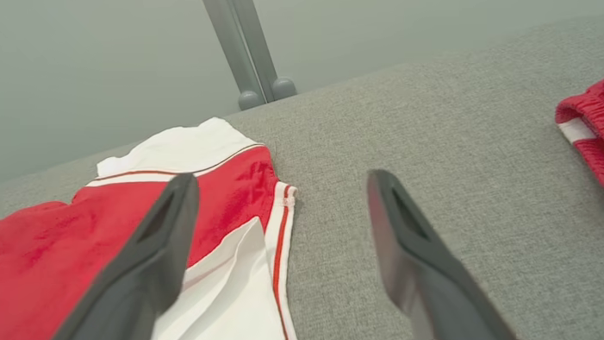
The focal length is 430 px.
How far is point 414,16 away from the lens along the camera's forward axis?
2.017ft

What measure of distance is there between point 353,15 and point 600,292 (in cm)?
49.2

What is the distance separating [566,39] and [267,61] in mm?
362

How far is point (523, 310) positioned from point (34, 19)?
62.9cm

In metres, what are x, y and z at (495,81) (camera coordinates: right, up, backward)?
(0.155, 0.072, -0.351)

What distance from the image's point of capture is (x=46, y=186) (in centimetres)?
40.2

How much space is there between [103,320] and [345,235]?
0.660 feet

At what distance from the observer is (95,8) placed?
53.2 centimetres

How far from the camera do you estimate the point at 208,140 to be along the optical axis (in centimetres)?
37.7

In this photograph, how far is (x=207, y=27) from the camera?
1.850 ft

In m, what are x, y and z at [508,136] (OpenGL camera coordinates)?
(0.138, 0.022, -0.294)

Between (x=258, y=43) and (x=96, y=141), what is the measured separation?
12.56 inches

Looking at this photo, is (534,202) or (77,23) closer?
(534,202)

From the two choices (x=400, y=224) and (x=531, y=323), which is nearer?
(x=400, y=224)

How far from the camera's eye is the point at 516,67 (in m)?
0.360

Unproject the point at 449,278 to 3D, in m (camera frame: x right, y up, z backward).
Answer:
(0.026, -0.019, -0.078)

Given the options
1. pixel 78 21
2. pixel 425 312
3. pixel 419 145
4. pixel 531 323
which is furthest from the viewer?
pixel 78 21

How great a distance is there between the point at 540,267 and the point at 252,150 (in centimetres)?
20.1

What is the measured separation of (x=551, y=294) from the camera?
208 millimetres

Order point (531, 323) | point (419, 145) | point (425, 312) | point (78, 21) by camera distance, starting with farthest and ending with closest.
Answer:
point (78, 21) → point (419, 145) → point (531, 323) → point (425, 312)

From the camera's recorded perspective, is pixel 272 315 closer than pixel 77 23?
Yes

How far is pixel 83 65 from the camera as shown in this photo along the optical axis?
1.908ft

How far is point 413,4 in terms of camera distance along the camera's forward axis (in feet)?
1.982
